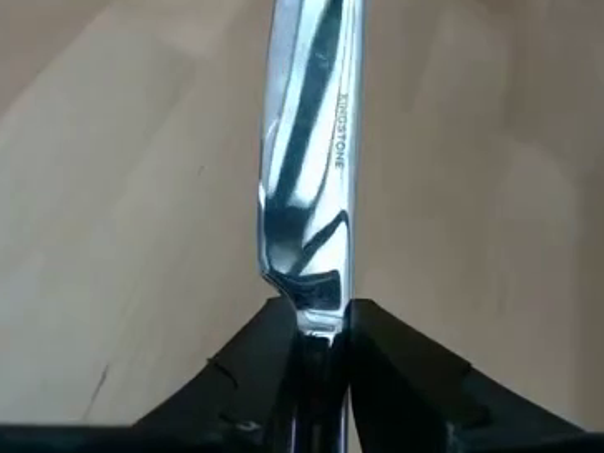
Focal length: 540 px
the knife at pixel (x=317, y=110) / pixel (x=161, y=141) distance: 10.2 centimeters
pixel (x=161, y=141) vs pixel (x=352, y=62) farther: Pixel (x=161, y=141)
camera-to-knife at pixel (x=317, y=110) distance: 11.0 centimeters
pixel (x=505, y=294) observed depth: 22.6 centimeters
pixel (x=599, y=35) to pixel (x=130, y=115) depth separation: 17.2 centimeters
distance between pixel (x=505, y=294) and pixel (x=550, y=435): 18.0 centimeters
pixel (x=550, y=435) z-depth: 5.5 centimeters
